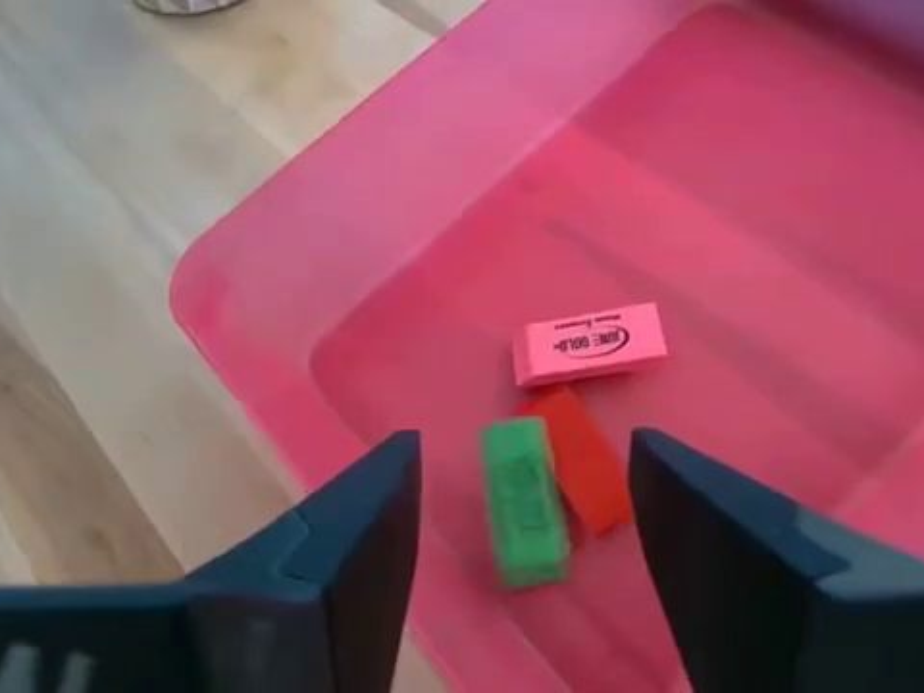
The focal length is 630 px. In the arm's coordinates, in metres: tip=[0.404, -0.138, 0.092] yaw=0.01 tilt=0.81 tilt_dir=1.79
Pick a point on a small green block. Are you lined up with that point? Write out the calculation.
Small green block: pixel (524, 501)
Going straight down, the gripper lands at: (574, 533)
Offset right in the image ≈ -0.015 m
Offset up in the image ≈ 0.009 m
Image right, in the arm's axes = (cos(yaw), sin(yaw)) = (cos(0.01), sin(0.01)) = (1.000, 0.010)
Image up, in the arm's axes = (-sin(yaw), cos(yaw)) = (-0.010, 1.000)
Move = offset right × image right + offset up × image up = -0.015 × (1.000, 0.010) + 0.009 × (-0.010, 1.000) = (-0.015, 0.009) m
New position = tip + move = (0.404, -0.138) + (-0.015, 0.009) = (0.389, -0.129) m
Length of the move = √((-0.015)² + 0.009²) = 0.017 m
Lined up (within 0.02 m)? 0.017 < 0.02, so yes
